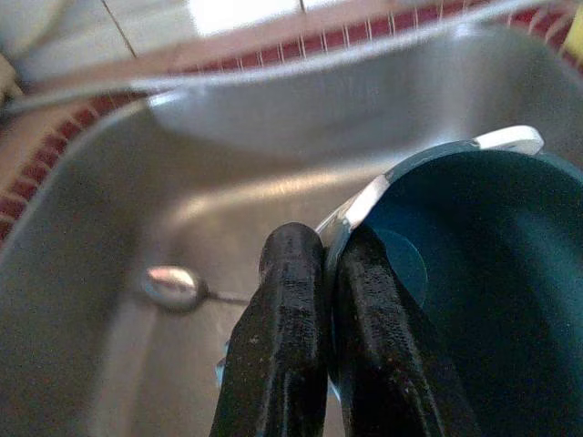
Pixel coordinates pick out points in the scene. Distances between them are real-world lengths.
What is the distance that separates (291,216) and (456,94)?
0.191 m

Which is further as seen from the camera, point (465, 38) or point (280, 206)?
point (280, 206)

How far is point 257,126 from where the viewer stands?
347 mm

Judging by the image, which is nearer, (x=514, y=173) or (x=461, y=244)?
(x=514, y=173)

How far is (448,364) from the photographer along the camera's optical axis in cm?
5.0

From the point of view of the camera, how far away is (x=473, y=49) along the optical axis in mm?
278

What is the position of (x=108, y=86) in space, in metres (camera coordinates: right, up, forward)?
(-0.169, 0.118, 0.333)

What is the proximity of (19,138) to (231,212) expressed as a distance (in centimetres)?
20.4

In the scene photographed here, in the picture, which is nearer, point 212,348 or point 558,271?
point 558,271

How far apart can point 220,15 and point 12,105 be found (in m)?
0.219

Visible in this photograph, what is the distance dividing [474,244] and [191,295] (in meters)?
0.281

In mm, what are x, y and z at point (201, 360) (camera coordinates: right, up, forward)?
(-79, -124, 313)

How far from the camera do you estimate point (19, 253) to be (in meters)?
0.257

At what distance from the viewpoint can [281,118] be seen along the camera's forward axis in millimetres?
340

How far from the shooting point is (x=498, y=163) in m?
0.072

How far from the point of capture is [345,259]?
68 mm

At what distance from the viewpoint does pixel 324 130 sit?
0.351m

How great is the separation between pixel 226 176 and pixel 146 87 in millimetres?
115

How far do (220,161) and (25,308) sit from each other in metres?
0.207

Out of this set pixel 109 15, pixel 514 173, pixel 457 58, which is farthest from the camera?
pixel 109 15

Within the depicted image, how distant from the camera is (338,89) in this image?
0.316 metres

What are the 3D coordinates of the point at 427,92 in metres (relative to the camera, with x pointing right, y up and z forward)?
(0.115, 0.106, 0.314)

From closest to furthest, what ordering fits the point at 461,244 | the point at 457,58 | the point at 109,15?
the point at 461,244
the point at 457,58
the point at 109,15
